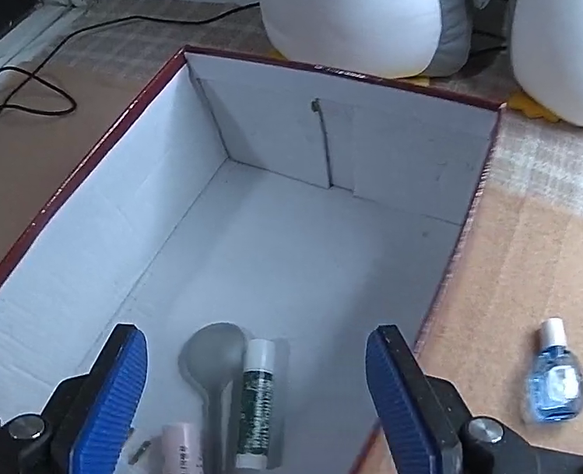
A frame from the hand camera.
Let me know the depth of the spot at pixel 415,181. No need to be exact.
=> 28 cm.
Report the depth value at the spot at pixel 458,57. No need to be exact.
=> 34 cm.
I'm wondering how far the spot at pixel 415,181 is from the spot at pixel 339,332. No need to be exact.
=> 10 cm.
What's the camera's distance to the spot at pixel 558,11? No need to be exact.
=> 25 cm.
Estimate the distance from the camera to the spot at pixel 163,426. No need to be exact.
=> 25 cm.
